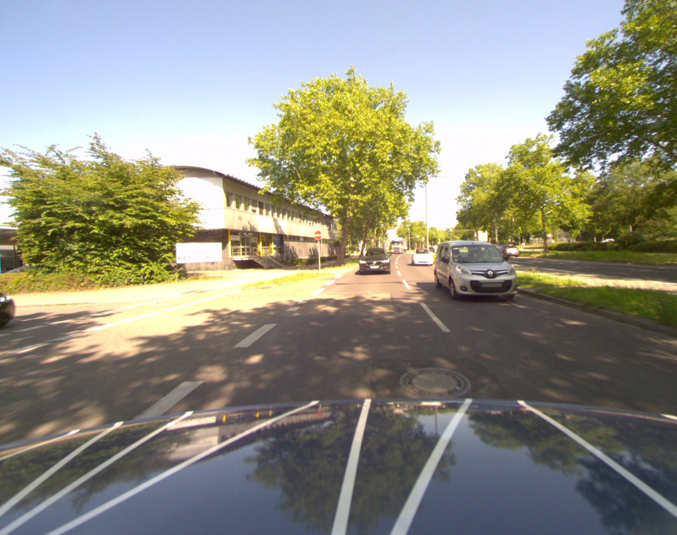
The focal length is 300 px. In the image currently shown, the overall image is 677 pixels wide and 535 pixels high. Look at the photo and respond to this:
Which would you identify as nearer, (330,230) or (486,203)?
(486,203)

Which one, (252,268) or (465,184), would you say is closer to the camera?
(252,268)

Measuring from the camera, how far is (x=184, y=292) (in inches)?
580

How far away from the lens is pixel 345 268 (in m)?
25.4

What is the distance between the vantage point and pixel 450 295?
8.54 meters

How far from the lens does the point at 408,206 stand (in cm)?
4141

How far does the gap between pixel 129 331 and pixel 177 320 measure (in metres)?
1.06

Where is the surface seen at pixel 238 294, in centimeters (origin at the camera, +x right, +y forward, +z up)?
(-407, 1305, -109)

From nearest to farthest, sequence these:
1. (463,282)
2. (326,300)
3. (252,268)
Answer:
(463,282) < (326,300) < (252,268)

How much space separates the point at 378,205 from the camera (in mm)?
34515

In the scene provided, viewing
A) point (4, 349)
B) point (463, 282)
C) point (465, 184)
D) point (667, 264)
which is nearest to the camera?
point (4, 349)

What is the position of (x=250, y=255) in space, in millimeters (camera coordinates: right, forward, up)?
(-9286, 33338, 1326)

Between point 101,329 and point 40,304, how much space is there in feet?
30.1

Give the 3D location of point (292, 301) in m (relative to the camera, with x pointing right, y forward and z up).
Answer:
(-1.48, 10.36, -1.12)

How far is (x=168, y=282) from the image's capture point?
19510 millimetres

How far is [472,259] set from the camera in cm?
909

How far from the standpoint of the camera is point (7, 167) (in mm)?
16562

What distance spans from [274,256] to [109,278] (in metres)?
21.0

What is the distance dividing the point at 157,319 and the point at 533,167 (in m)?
38.3

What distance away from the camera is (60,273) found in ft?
57.3

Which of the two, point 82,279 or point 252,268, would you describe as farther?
point 252,268

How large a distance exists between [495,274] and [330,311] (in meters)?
5.00

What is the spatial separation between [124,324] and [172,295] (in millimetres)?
6035
